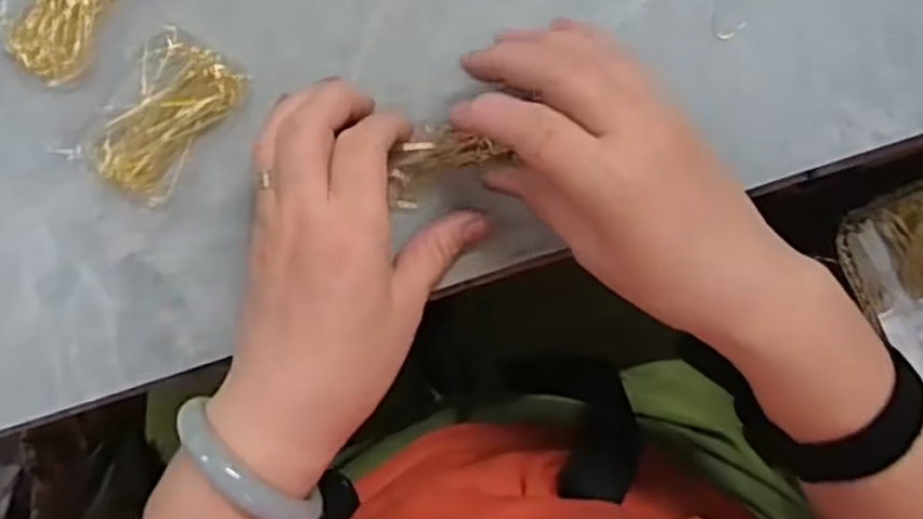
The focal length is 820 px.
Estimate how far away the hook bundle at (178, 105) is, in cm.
35.6
